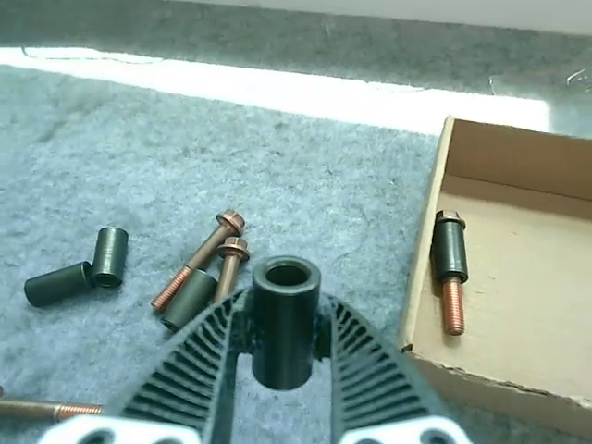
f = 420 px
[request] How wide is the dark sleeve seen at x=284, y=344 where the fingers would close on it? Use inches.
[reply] 0.7 inches
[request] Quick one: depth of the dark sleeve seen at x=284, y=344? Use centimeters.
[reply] 11.4 centimeters
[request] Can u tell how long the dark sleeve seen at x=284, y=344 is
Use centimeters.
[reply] 3.9 centimeters
